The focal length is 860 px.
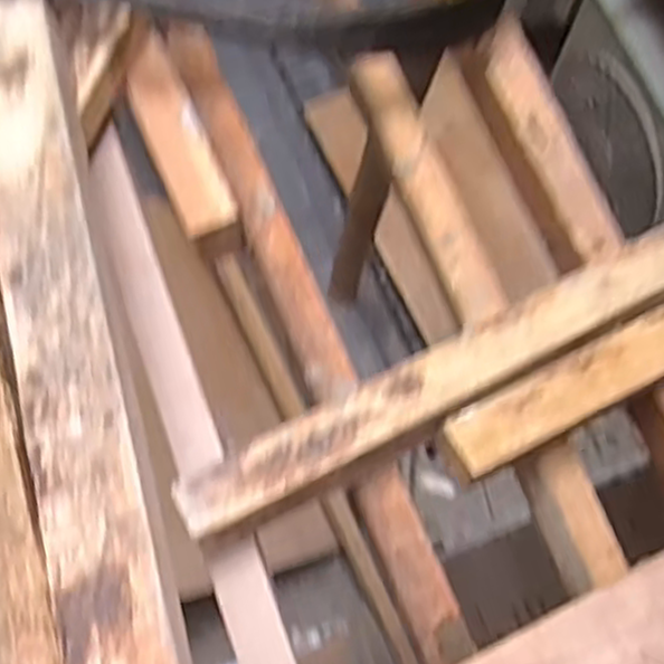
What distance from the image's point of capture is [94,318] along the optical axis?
1.588 ft

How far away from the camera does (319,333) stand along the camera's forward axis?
58.7 centimetres

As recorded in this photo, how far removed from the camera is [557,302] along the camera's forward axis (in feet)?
1.71

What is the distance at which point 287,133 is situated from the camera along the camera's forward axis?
2.47m

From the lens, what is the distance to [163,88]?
0.65 m

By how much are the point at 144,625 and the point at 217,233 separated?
0.969 ft

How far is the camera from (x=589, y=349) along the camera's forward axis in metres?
0.51

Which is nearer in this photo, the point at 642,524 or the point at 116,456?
the point at 116,456

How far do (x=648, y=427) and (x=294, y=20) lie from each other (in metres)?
0.37

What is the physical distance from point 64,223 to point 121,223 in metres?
0.11

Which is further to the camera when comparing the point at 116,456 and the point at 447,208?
the point at 447,208

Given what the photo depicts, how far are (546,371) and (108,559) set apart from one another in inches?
10.70

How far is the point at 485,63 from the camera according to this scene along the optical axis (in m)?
0.67

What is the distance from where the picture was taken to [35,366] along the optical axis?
1.561 feet

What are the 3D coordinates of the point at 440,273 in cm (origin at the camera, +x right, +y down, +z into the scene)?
(7.9, -4.2, 62.2)

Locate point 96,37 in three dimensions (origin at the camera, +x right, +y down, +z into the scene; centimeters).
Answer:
(-16.6, -20.6, 62.2)

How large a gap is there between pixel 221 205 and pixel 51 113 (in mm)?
126

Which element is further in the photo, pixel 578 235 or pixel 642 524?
pixel 642 524

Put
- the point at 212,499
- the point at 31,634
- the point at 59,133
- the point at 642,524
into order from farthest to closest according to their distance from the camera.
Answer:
the point at 642,524 > the point at 59,133 > the point at 212,499 > the point at 31,634

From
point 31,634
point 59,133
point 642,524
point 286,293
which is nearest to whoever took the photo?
point 31,634

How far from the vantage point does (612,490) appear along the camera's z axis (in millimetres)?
788

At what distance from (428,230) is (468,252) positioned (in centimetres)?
3.3

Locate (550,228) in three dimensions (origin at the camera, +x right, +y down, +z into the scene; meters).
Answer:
(0.163, -0.076, 0.645)
